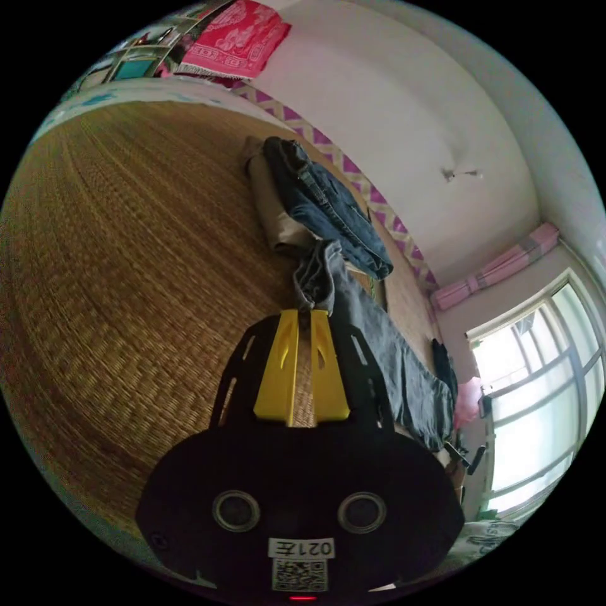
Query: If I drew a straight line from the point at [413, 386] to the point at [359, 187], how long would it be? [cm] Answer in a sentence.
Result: That's roughly 199.0 cm.
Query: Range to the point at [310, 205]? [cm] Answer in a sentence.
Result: I'd estimate 25.7 cm.
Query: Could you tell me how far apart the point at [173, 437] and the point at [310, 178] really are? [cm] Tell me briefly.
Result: approx 34.5 cm
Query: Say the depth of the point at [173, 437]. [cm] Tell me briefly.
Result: 9.7 cm, roughly.
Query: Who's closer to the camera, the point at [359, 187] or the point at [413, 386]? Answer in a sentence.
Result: The point at [413, 386] is the nearer one.
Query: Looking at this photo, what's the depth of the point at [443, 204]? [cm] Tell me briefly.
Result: Approximately 151.7 cm.
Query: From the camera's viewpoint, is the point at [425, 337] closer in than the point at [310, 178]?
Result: no
